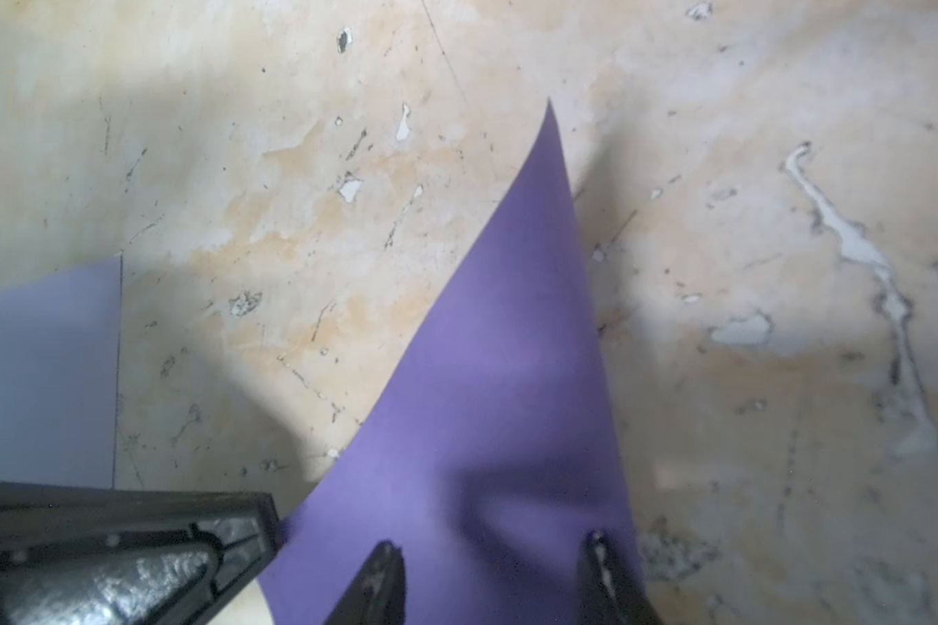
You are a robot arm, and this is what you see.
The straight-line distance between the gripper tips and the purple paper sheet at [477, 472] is 0.018 m.
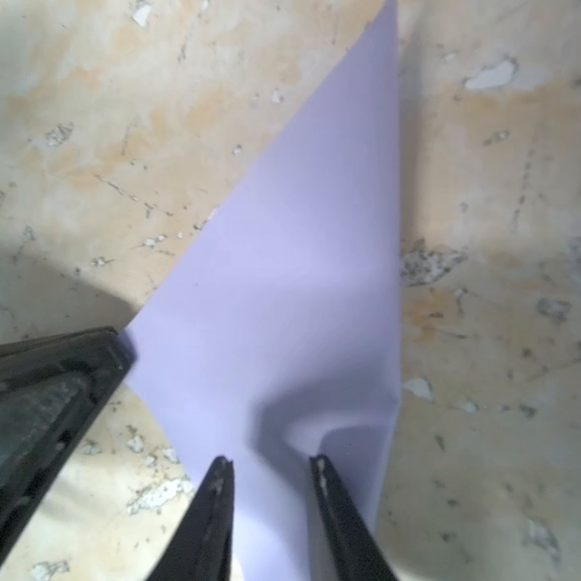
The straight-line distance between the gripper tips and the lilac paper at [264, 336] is 0.037 m.
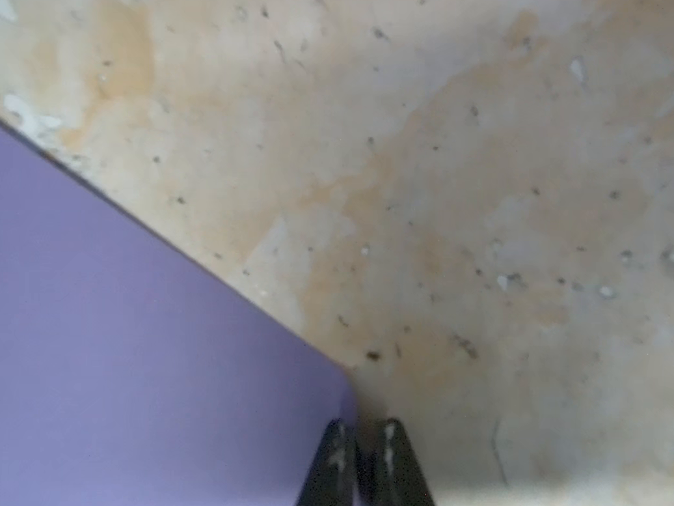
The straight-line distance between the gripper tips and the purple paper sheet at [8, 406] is 0.078 m.
